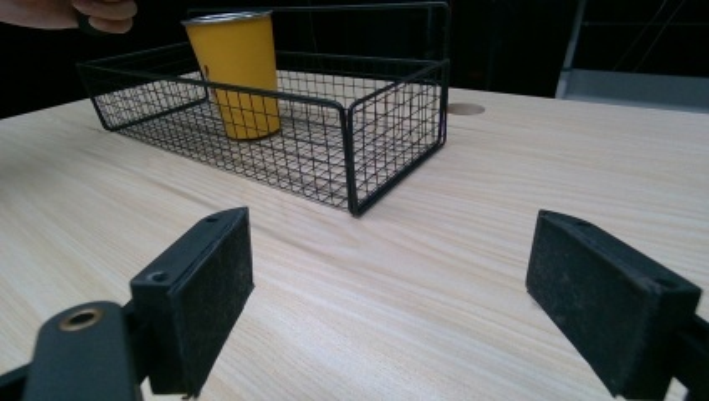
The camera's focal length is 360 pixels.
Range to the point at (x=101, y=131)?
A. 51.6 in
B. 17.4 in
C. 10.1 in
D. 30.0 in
B. 17.4 in
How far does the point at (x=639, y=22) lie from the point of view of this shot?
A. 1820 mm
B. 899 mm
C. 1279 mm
A. 1820 mm
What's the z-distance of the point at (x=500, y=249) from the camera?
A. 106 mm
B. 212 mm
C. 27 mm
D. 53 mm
B. 212 mm
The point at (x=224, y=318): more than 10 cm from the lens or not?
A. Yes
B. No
B. No
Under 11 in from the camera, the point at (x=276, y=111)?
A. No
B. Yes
A. No
